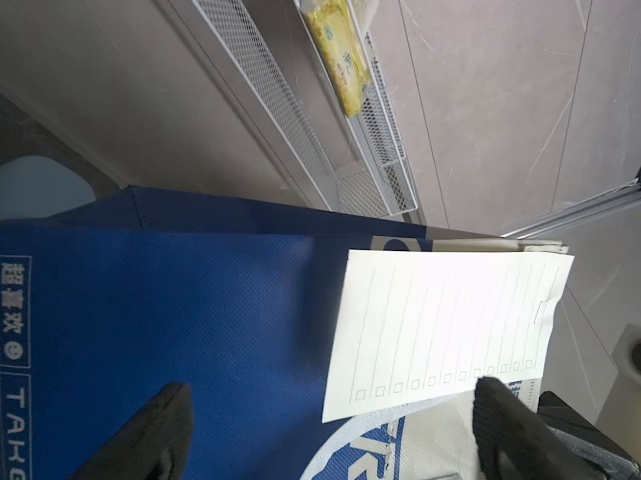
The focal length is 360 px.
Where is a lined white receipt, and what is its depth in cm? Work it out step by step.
Location: (441, 334)
Edge pixels: (446, 395), (449, 252)
Apparent size = sqrt((449 - 446)**2 + (395 - 252)**2) = 143 px
Physical size ~ 7.0 cm
Depth = focal length * physical size / apparent size = 360 * 7.0 / 143 = 17.6 cm
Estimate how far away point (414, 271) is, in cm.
15.7
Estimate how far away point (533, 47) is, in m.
0.543
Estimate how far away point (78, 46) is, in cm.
43.6
